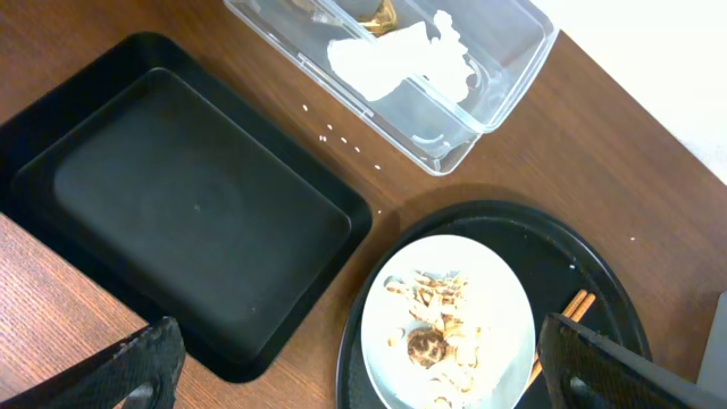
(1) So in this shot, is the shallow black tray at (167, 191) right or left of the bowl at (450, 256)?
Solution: left
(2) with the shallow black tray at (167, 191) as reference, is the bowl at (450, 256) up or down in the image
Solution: down
